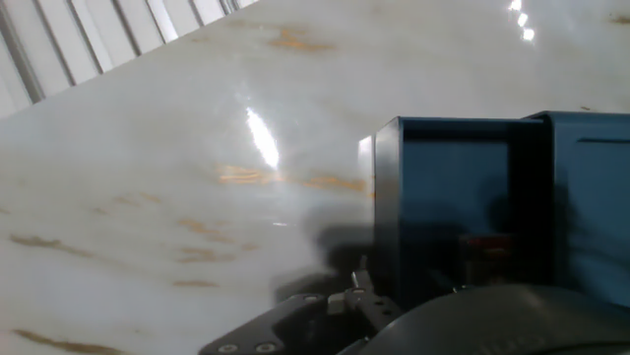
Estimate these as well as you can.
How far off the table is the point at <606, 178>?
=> Its height is 7.3 cm.
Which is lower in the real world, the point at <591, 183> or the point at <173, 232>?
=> The point at <173, 232> is lower.
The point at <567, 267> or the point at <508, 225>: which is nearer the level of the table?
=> It's the point at <508, 225>.
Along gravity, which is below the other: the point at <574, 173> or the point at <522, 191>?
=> The point at <522, 191> is lower.
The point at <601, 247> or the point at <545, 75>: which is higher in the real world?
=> The point at <601, 247> is higher.
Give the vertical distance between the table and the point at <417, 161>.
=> Its height is 3.5 cm.
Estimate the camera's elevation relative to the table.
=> The camera is at 30.0 cm.
